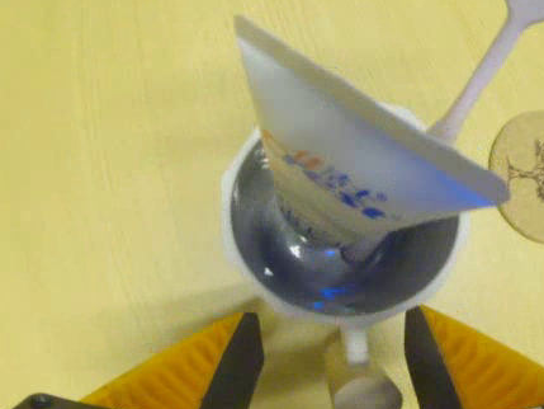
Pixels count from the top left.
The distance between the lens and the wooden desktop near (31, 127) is 253mm.
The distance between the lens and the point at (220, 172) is 238mm.
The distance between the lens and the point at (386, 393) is 129mm.
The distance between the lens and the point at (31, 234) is 242mm.
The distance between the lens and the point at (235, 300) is 228mm.
